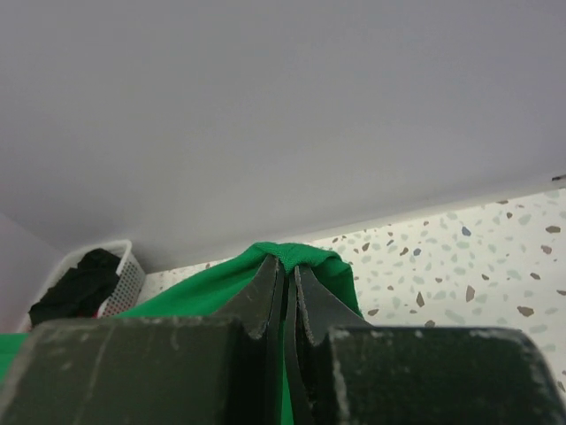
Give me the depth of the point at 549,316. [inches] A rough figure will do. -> 19 in
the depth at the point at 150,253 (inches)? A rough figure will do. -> 35 in
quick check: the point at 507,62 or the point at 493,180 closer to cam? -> The point at 507,62
